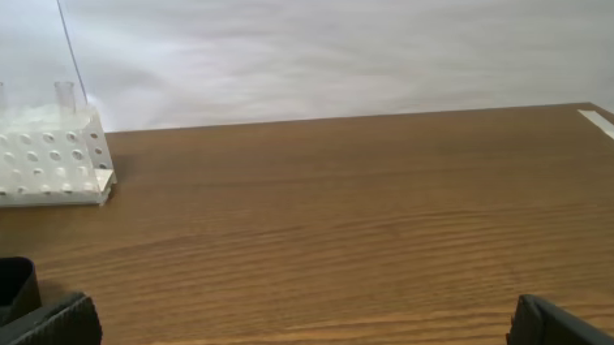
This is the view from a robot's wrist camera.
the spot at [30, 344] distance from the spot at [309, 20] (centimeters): 55
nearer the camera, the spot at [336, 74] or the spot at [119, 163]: spot at [119, 163]
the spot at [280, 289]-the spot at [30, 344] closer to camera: spot at [30, 344]
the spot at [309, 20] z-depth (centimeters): 57
